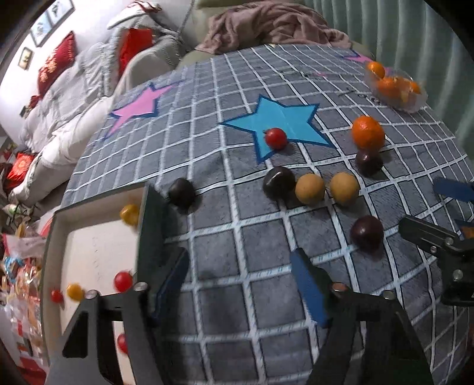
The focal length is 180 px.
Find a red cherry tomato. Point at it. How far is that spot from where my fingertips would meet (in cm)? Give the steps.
Where the fingertips would meet: at (238, 250), depth ≈ 13.1 cm
Red cherry tomato: at (276, 138), depth ≈ 16.6 cm
Ahead = object depth - fingertip depth = 16.6 - 13.1 = 3.5 cm
Right of the fingertips ≈ 3.6 cm
Down from the fingertips ≈ -9.6 cm
Distance = √(ahead² + right² + down²) = √(3.5² + 3.6² + (-9.6)²) = 10.8 cm
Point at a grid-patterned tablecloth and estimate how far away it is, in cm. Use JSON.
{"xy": [237, 237], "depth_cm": 14.0}
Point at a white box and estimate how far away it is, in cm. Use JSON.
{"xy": [98, 252], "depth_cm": 15.5}
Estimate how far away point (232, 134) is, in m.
0.197
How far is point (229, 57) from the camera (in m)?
0.368
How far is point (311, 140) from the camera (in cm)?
17.4
